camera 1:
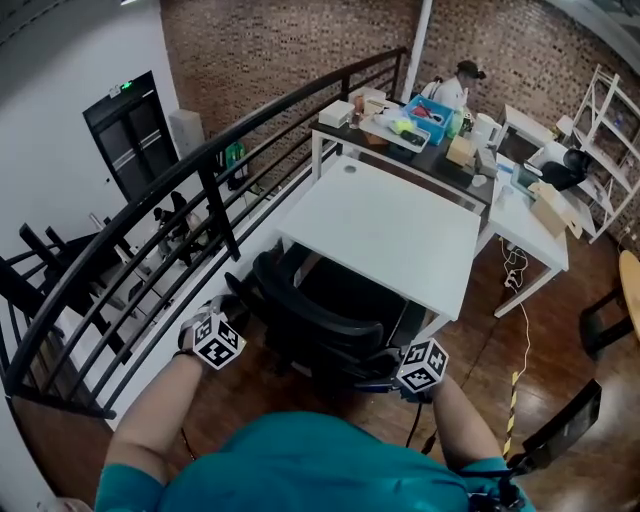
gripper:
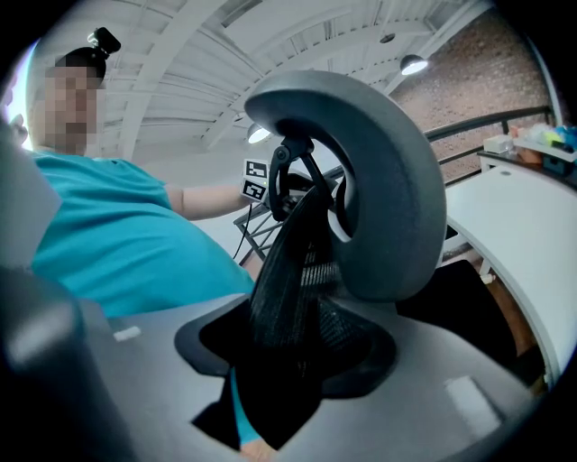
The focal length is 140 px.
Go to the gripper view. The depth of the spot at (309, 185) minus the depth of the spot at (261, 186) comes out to 7.4 cm.
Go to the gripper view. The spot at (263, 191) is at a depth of 31.1 cm.
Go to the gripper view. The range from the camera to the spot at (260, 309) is 7.4 cm.
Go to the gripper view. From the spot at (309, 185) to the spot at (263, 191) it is 13.9 cm.
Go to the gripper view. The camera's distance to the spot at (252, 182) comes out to 29.5 cm.
